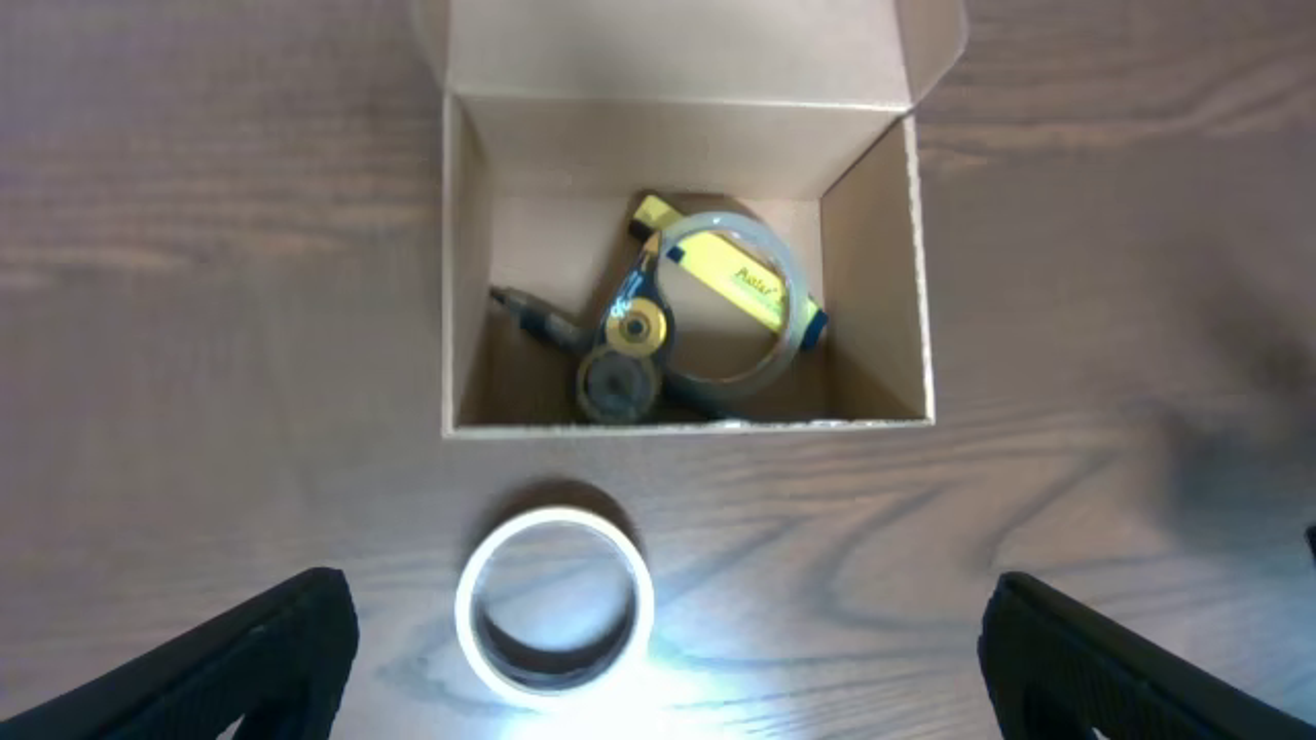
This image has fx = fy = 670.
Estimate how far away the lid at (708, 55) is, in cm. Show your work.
Actual size ≈ 19.8 cm
Edges: (449, 55), (959, 55)
Apparent size = 959 - 449 = 510 px
Depth = focal length * actual size / apparent size = 670 * 19.8 / 510 = 26.0 cm
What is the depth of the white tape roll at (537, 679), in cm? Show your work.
Actual size ≈ 9.2 cm
Edges: (455, 608), (654, 608)
Apparent size = 654 - 455 = 199 px
Depth = focal length * actual size / apparent size = 670 * 9.2 / 199 = 31.0 cm
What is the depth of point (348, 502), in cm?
32.6
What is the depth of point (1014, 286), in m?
0.389
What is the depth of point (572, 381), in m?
0.347
